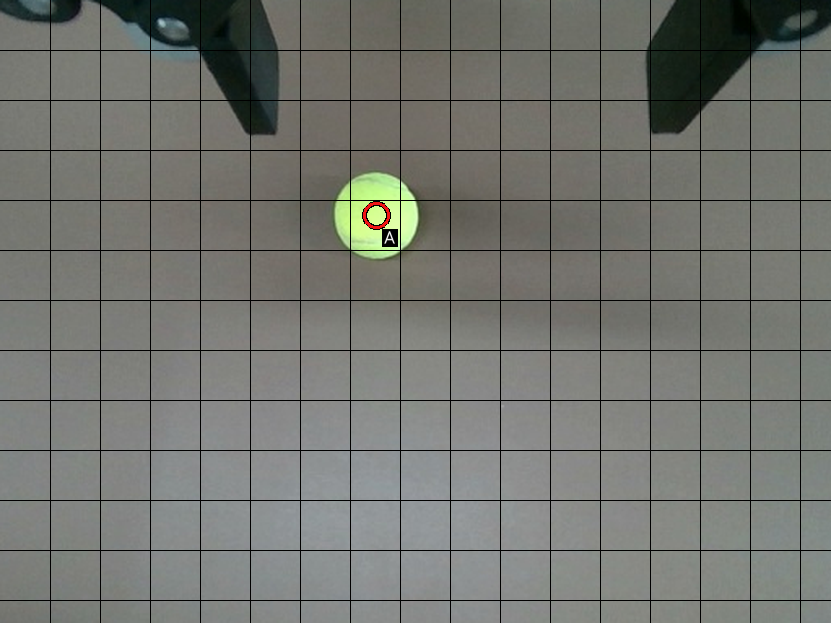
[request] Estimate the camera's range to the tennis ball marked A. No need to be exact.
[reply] 0.47 metres
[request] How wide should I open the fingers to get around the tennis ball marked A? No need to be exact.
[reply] 0.07 metres
